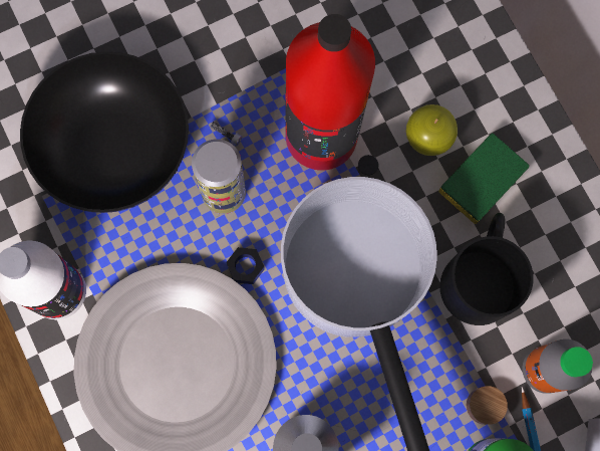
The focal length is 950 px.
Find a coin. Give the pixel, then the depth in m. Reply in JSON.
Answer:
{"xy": [368, 165], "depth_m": 1.152}

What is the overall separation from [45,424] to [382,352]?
3.854 ft

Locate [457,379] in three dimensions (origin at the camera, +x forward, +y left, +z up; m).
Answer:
(1.099, -0.181, -0.177)

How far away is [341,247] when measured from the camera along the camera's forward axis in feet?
3.694

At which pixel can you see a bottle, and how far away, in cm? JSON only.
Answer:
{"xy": [558, 367], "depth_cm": 99.9}

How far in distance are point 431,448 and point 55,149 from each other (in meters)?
0.563

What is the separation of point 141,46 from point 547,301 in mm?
582

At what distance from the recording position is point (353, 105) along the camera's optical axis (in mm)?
946

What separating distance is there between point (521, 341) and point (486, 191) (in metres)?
0.179

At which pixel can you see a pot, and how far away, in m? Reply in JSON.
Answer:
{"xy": [363, 274], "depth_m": 1.120}

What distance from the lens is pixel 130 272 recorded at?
3.673 ft

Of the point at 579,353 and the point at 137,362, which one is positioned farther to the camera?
the point at 137,362

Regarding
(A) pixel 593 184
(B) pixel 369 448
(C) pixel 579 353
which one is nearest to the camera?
(C) pixel 579 353

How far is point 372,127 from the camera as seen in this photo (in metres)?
1.164

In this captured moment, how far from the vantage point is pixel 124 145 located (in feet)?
3.769

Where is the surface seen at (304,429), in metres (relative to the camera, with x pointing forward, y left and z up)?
(0.961, -0.005, -0.206)

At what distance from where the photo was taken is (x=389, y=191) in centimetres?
106.4

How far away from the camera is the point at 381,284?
1117mm

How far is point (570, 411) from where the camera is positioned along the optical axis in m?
1.095

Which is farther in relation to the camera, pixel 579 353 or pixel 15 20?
pixel 15 20

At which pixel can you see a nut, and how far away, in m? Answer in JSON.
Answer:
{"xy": [237, 257], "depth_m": 1.105}
